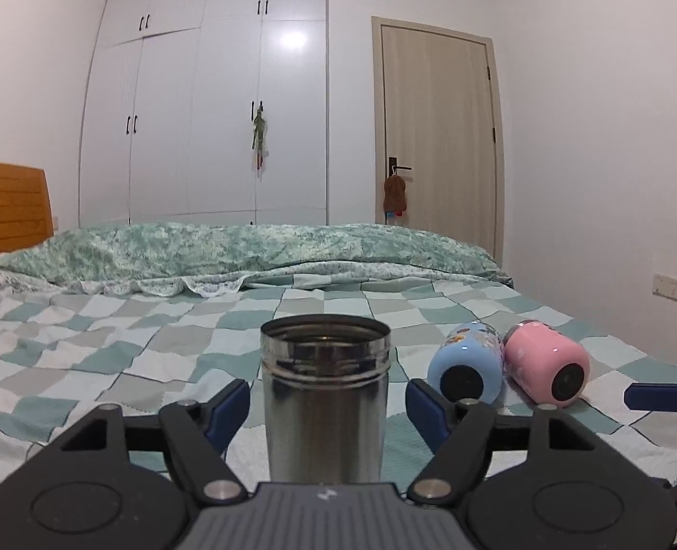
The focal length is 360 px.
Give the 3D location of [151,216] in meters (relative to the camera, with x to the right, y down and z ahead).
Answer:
(-1.161, -0.381, 2.013)

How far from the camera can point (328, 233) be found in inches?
41.89

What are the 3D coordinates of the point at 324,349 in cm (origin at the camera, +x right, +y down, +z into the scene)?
(-0.6, 2.9, 13.9)

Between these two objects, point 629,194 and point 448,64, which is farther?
point 448,64

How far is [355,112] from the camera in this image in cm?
206.8

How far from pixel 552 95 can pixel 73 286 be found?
2.413 meters

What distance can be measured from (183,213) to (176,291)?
1369 mm

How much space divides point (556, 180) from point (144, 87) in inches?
102.30

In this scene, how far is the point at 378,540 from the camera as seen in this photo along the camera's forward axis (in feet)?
0.154

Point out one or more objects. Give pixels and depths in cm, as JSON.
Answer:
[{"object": "checked bedspread", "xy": [91, 361], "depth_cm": 42.8}]

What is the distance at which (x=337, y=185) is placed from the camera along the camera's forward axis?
2.122 m

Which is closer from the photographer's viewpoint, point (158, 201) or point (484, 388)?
point (484, 388)

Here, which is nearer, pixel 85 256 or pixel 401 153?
pixel 85 256

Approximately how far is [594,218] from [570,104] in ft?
2.130

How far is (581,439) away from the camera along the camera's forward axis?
0.070 metres

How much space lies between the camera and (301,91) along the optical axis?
201.0 centimetres

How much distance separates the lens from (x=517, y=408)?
33.4cm

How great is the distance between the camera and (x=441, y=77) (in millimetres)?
2086
